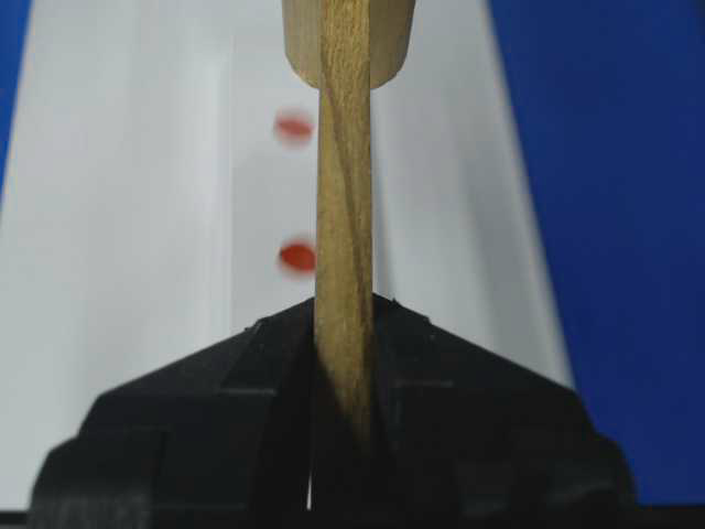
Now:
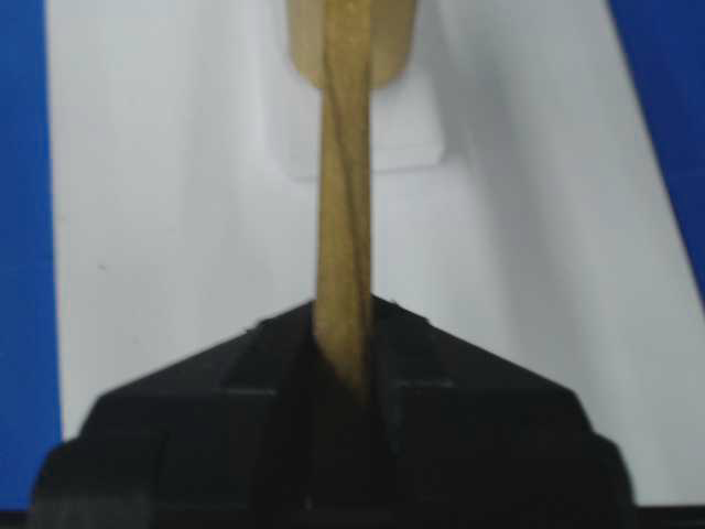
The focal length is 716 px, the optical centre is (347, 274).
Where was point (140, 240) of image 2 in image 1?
out of view
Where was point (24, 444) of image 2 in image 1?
out of view
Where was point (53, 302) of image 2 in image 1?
out of view
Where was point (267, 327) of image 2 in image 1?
on the gripper
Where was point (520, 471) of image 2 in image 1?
on the gripper
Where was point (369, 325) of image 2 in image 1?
on the gripper
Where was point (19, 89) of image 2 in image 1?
out of view
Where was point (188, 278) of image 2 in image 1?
out of view
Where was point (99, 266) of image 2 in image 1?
out of view
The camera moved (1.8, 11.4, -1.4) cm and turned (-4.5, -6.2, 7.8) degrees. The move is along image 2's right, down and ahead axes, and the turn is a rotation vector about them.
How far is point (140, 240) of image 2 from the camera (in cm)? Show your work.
Same point in image 1: out of view, so can't triangulate
Estimated depth ~ 25.4 cm
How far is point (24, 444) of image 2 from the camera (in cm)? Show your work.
Same point in image 1: out of view, so can't triangulate
Estimated depth ~ 23.0 cm
